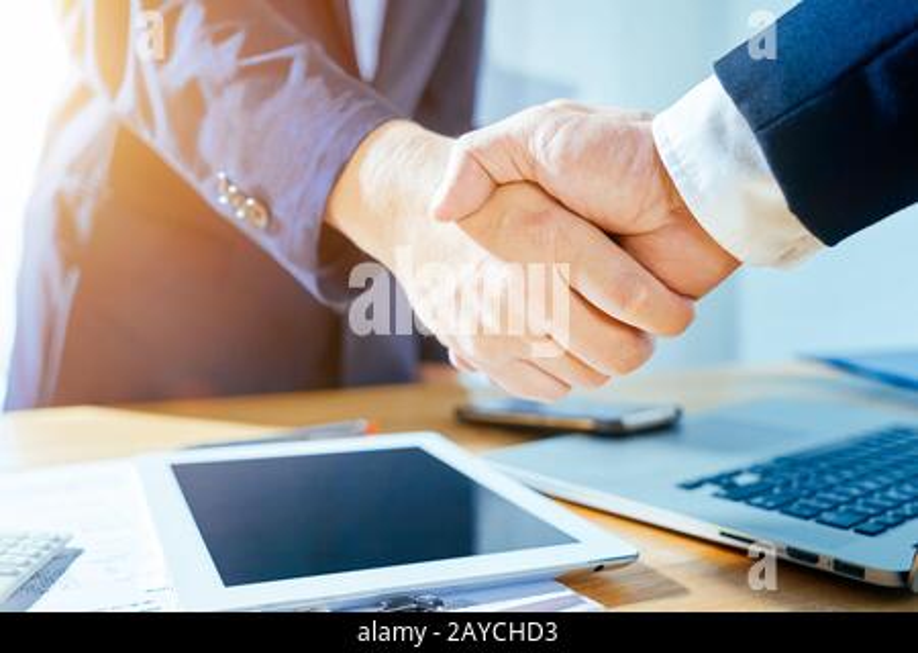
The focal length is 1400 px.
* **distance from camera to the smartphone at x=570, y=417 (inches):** 32.2
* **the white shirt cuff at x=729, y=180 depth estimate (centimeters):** 62.5
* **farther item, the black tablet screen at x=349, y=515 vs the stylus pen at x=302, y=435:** stylus pen
